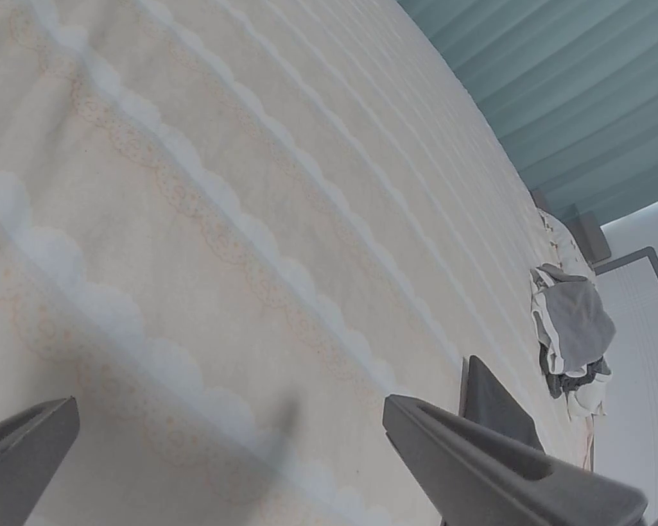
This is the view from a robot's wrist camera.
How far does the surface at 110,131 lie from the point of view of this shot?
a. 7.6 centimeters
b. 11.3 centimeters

b

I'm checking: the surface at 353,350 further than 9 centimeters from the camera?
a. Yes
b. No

a

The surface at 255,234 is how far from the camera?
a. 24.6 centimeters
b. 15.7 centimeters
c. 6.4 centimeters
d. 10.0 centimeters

b

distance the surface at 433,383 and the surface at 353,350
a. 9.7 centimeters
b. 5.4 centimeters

a

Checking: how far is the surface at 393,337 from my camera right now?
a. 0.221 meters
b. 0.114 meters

a

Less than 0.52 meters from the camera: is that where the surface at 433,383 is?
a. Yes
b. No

a

